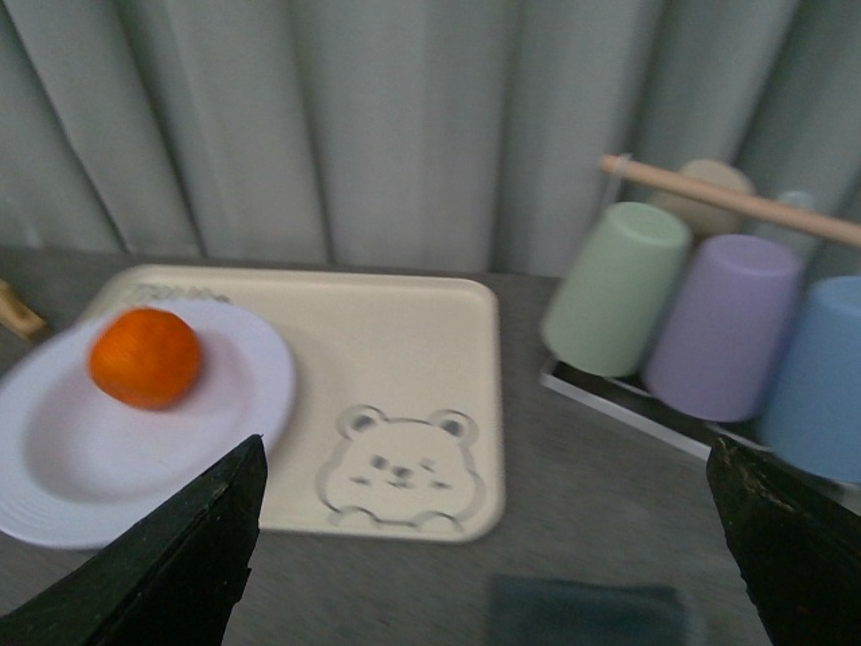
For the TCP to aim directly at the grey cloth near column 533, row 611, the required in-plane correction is 52 millimeters right and 233 millimeters down.
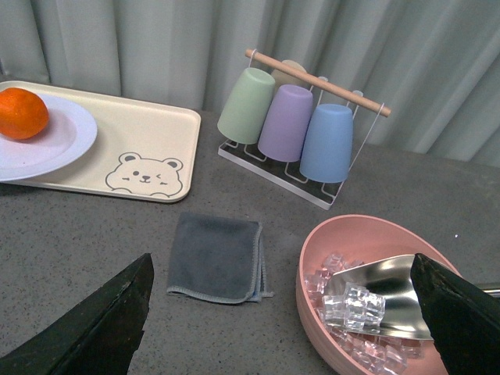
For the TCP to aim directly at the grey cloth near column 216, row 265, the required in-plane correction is 53 millimeters left and 214 millimeters down.
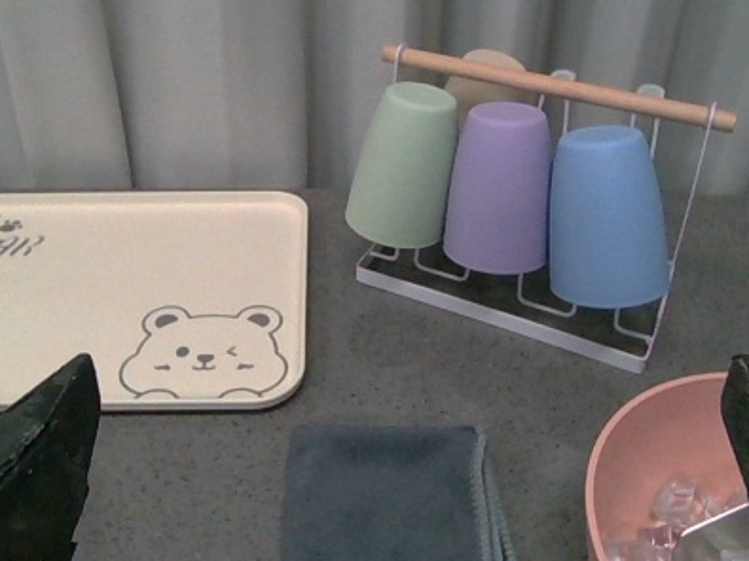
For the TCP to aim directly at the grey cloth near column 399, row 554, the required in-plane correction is 26 millimeters right and 292 millimeters down.
